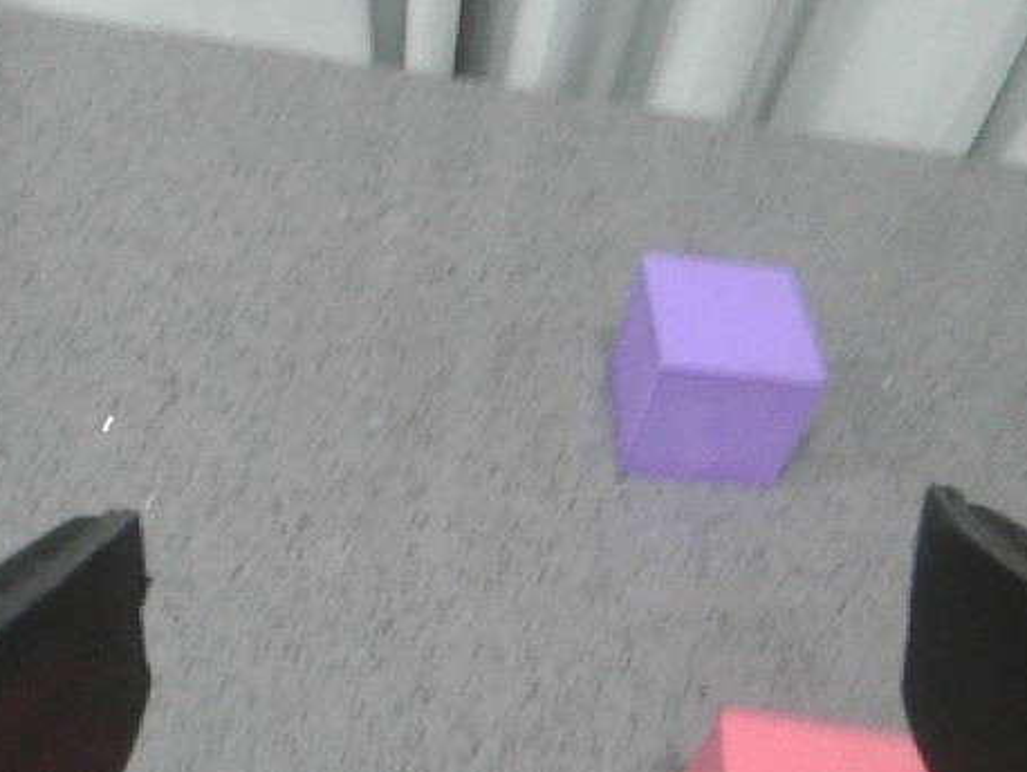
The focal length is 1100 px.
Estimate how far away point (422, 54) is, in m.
0.60
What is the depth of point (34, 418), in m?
0.39
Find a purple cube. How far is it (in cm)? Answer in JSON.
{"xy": [718, 373], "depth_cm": 38.2}
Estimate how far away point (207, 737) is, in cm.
31.8
